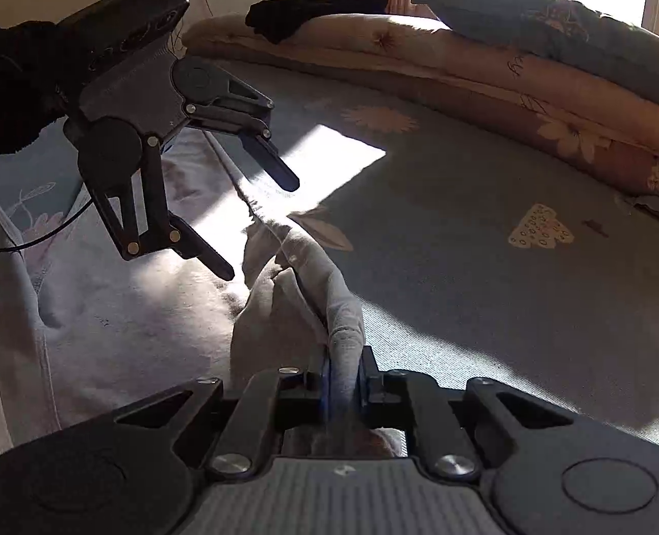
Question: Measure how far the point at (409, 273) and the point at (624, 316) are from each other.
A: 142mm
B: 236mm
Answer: B: 236mm

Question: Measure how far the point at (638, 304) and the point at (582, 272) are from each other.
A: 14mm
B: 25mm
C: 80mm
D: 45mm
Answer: C: 80mm

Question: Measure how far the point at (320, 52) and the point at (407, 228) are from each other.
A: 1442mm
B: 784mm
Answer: B: 784mm

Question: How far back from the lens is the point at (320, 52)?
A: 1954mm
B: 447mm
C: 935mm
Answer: C: 935mm

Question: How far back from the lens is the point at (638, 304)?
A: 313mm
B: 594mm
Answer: A: 313mm

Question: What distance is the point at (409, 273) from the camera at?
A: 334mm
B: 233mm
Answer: A: 334mm

